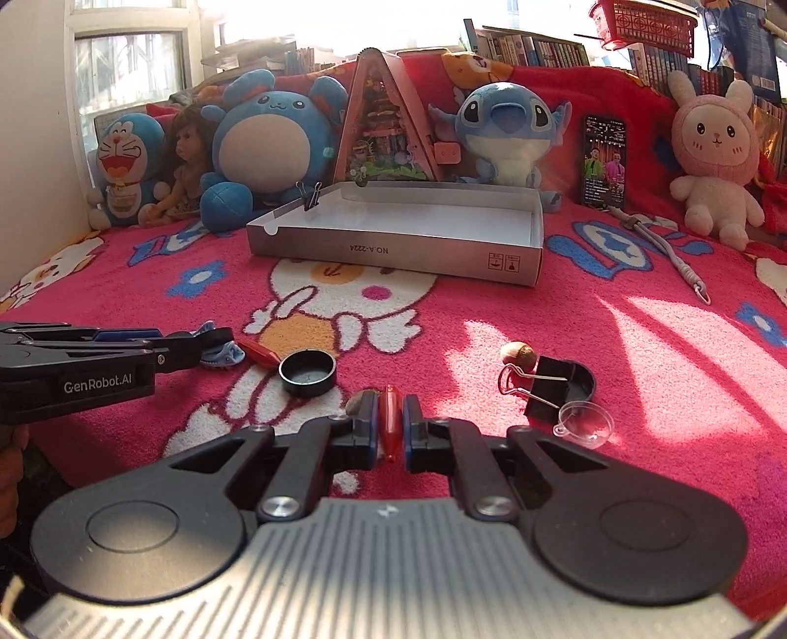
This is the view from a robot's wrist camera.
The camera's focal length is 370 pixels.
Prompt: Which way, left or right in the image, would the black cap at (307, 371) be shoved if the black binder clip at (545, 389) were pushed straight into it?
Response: left

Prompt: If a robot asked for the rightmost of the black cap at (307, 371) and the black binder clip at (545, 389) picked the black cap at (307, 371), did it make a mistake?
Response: yes

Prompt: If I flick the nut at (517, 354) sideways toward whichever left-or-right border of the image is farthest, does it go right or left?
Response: left

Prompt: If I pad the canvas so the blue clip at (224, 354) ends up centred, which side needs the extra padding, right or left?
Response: left

